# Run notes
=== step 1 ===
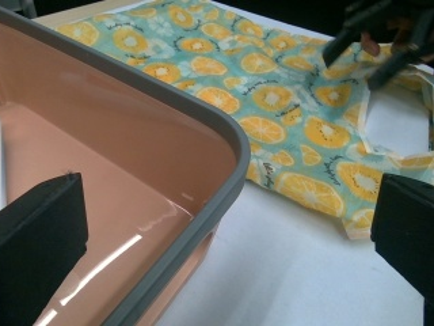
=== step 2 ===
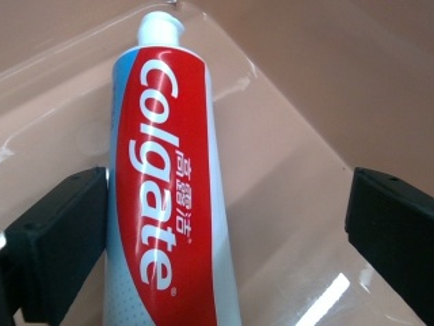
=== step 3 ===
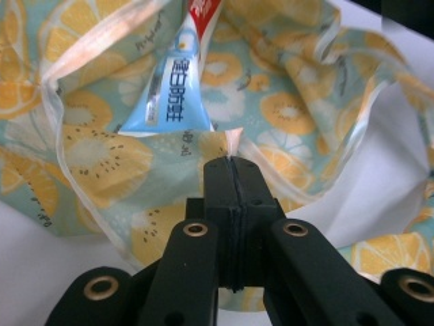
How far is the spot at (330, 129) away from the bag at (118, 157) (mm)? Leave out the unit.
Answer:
158
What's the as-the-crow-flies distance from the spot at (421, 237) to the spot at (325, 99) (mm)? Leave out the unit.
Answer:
111
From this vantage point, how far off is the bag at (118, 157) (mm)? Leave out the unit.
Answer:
129
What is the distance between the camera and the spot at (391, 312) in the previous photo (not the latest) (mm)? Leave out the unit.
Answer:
127
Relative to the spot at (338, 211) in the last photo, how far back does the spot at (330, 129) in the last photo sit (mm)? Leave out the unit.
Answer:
31
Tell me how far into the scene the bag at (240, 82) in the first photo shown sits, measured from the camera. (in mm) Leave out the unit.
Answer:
353
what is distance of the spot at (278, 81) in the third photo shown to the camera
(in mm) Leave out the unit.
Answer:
249
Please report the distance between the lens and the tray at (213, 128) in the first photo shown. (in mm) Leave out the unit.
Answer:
162
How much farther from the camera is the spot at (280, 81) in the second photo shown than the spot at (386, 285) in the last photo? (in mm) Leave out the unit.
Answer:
87
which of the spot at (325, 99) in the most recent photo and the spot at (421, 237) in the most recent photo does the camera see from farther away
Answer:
spot at (325, 99) in the most recent photo
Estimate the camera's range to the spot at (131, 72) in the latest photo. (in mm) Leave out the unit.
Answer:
214
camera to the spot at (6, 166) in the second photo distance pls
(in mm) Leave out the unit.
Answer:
116
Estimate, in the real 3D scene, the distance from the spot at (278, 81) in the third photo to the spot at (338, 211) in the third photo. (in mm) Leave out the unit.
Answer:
118
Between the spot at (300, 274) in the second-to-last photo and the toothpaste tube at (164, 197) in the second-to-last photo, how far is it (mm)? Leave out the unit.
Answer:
73
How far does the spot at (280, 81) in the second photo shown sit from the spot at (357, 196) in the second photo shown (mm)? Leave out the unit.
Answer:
75
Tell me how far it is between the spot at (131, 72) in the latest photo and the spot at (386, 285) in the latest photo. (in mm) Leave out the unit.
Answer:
205
